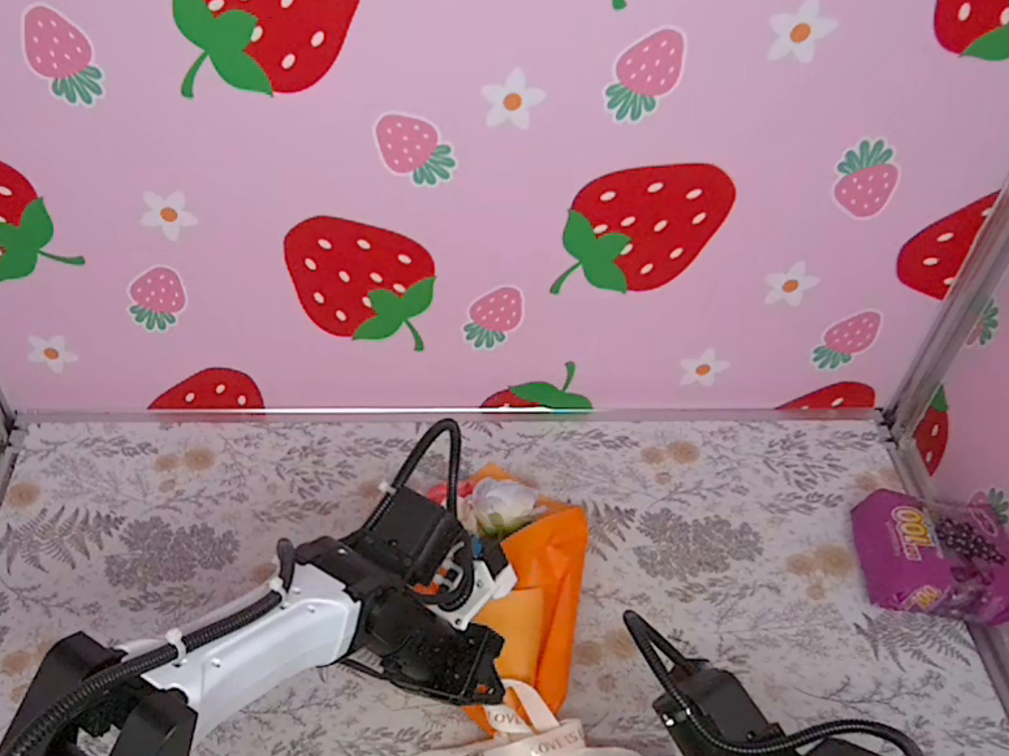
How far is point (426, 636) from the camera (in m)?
0.779
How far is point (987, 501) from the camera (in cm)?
110.7
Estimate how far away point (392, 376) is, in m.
1.232
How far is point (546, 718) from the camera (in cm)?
87.6
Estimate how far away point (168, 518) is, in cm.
113.6
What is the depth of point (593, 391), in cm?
125.7
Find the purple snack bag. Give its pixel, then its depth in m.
(939, 558), 1.021 m
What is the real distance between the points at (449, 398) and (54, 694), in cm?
83.2
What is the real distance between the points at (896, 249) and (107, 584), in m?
0.979
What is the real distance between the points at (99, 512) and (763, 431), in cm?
84.5
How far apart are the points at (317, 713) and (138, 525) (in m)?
0.336
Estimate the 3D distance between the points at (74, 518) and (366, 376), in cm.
40.1
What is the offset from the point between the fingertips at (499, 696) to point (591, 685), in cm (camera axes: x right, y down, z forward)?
10.8, 1.0, 11.1
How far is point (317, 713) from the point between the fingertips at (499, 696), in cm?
20.3
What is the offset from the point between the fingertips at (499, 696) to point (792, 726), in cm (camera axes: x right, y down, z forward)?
30.7, 4.8, 8.9
